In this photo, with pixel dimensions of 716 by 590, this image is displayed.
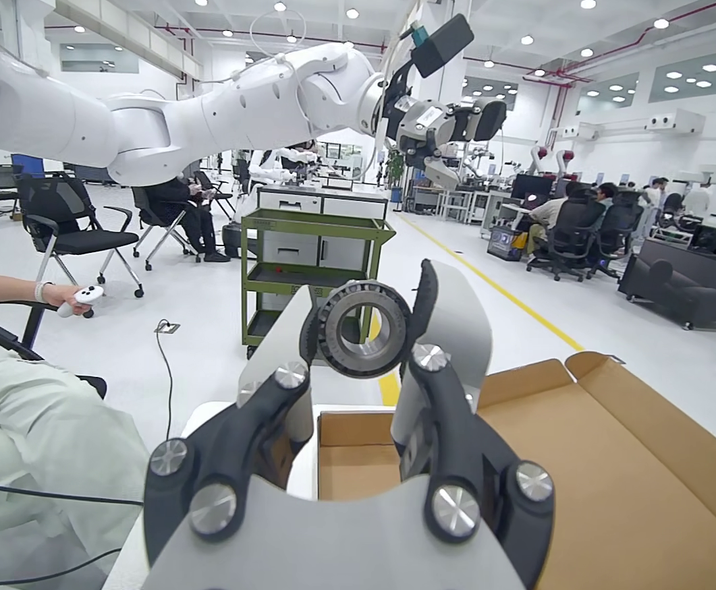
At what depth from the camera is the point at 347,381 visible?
5.089 feet

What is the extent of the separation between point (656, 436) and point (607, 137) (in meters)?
7.224

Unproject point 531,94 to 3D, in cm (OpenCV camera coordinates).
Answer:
(320.0, -371.1, 568.3)

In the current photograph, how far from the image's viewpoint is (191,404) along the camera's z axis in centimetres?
130.0

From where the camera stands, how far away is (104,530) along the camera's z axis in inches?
19.93

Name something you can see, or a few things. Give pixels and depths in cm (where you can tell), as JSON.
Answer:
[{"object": "controller", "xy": [79, 299], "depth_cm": 77.1}, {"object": "steel roller bearing", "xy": [364, 338]}]

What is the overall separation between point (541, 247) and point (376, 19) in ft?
16.824

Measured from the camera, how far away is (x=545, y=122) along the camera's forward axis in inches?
228.24

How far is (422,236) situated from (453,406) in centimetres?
458.6

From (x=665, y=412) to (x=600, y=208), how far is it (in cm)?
373.4

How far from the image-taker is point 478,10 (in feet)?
15.580

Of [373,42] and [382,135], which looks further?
[373,42]

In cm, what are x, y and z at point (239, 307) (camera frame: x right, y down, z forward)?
(-78.6, 8.2, 211.5)

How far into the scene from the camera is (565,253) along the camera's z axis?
3.605 m

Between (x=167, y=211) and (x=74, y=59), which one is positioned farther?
(x=74, y=59)

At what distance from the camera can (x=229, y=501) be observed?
0.057m

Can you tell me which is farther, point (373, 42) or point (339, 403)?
point (373, 42)

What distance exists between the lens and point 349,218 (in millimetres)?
1668
